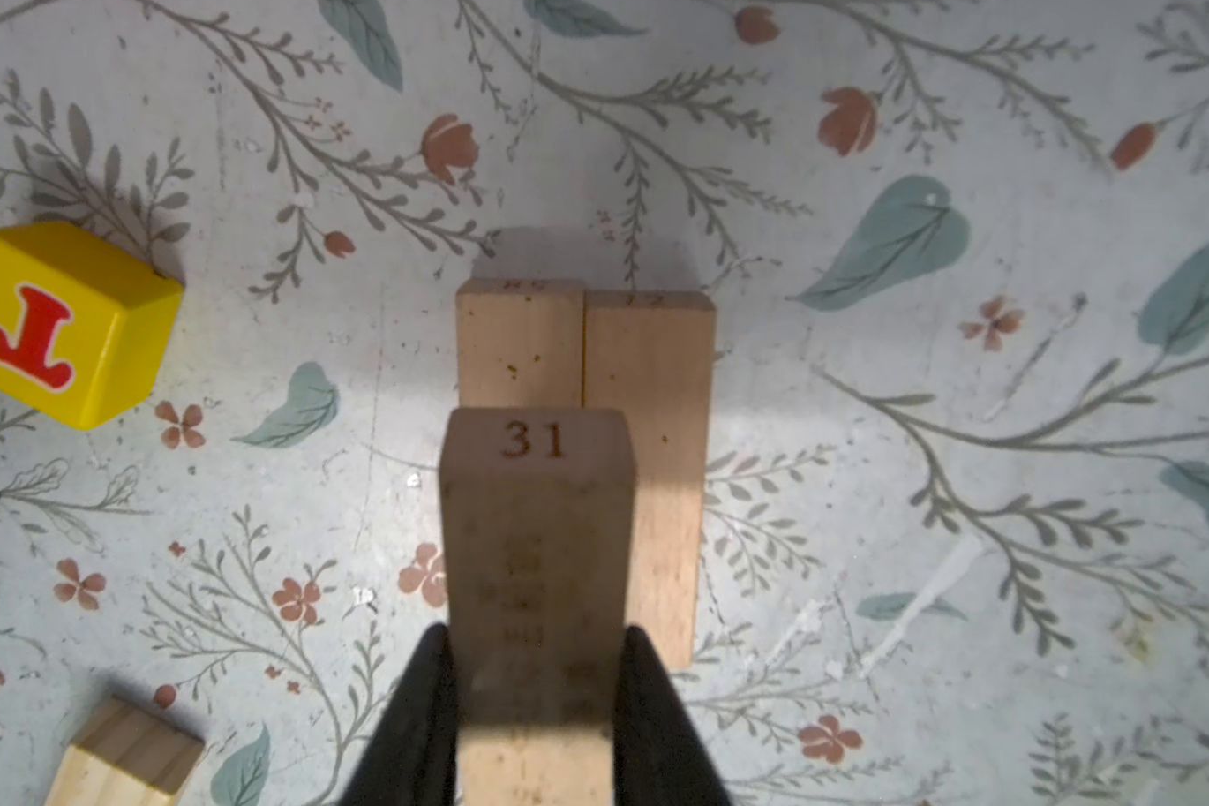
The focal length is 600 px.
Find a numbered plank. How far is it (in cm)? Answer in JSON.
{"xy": [536, 470], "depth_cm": 7.3}
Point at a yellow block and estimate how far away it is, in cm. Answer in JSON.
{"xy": [71, 308], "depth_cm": 11.4}
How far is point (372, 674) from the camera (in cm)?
15.3
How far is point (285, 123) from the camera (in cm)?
12.2
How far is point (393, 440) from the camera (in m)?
0.137
